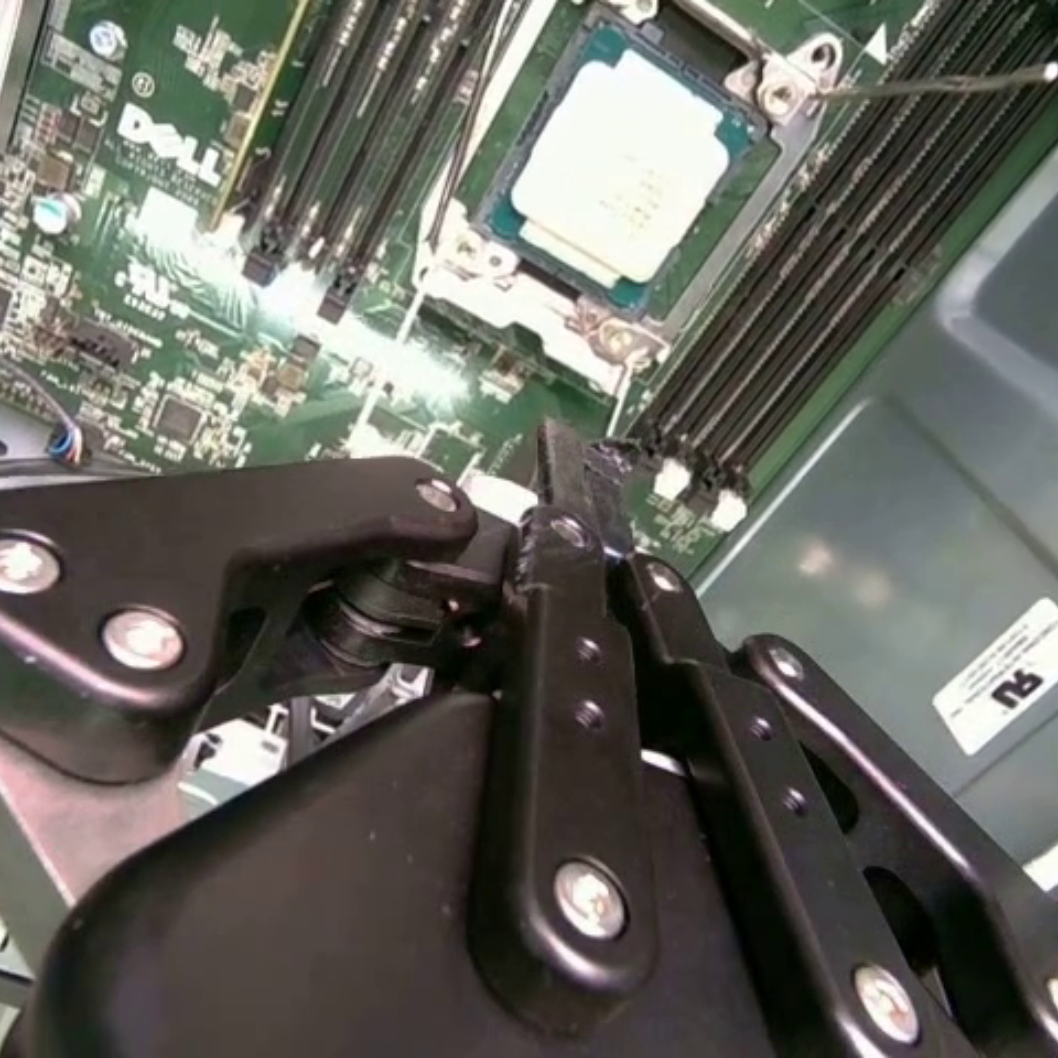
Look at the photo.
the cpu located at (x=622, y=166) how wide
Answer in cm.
4.3 centimeters
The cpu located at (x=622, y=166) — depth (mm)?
212 millimeters
